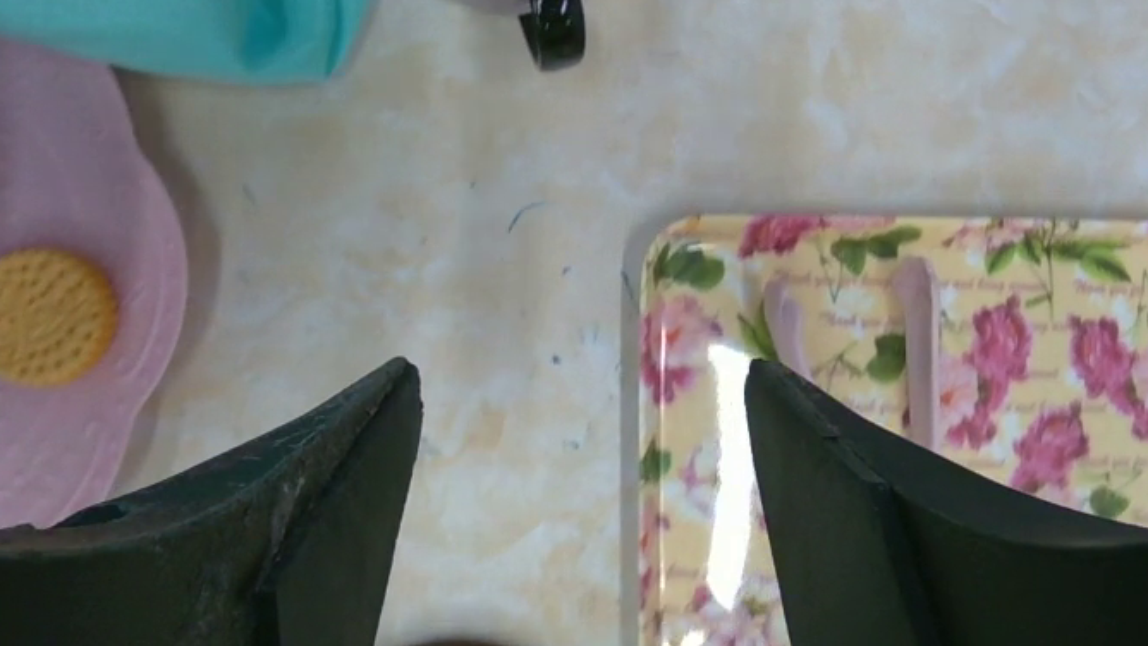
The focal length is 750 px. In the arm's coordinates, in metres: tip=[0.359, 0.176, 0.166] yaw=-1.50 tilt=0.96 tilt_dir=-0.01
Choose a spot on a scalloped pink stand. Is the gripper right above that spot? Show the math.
Scalloped pink stand: pixel (12, 162)
Spot straight below the gripper: (552, 353)
Error right in the image ≈ -0.196 m
Error up in the image ≈ 0.068 m
Image right, in the arm's axes = (cos(yaw), sin(yaw)) = (cos(-1.50), sin(-1.50)) = (0.071, -0.997)
Image up, in the arm's axes = (-sin(yaw), cos(yaw)) = (0.997, 0.071)
Move = error right × image right + error up × image up = -0.196 × (0.071, -0.997) + 0.068 × (0.997, 0.071) = (0.054, 0.200) m
New position = tip + move = (0.359, 0.176) + (0.054, 0.200) = (0.413, 0.376) m
Length of the move = √(0.054² + 0.200²) = 0.207 m
Lined up (within 0.02 m)? 0.207 ≥ 0.02, so no
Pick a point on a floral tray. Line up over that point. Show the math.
Floral tray: pixel (1119, 402)
Spot straight below the gripper: (552, 353)
Error right in the image ≈ 0.246 m
Error up in the image ≈ -0.022 m
Image right, in the arm's axes = (cos(yaw), sin(yaw)) = (cos(-1.50), sin(-1.50)) = (0.071, -0.997)
Image up, in the arm's axes = (-sin(yaw), cos(yaw)) = (0.997, 0.071)
Move = error right × image right + error up × image up = 0.246 × (0.071, -0.997) + (-0.022) × (0.997, 0.071) = (-0.004, -0.247) m
New position = tip + move = (0.359, 0.176) + (-0.004, -0.247) = (0.355, -0.071) m
Length of the move = √((-0.004)² + (-0.247)²) = 0.247 m
Lined up to begin with (within 0.02 m)? 0.247 ≥ 0.02, so no
